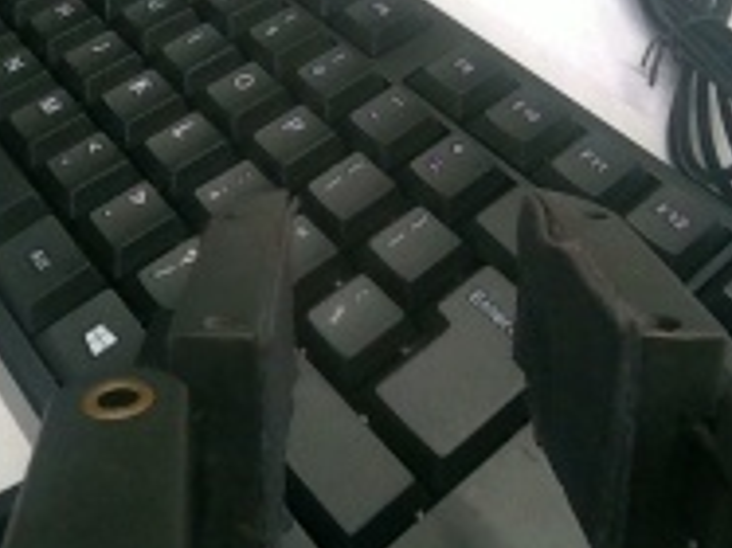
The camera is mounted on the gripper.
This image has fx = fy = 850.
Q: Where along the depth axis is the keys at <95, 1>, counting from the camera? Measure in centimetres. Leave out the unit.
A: 21.3
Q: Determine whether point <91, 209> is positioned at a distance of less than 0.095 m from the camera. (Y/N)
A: N
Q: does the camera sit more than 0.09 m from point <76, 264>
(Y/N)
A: Y
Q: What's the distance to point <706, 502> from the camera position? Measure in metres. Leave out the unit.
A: 0.075
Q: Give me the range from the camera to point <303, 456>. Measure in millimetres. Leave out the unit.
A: 141
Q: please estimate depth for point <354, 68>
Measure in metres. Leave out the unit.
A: 0.191
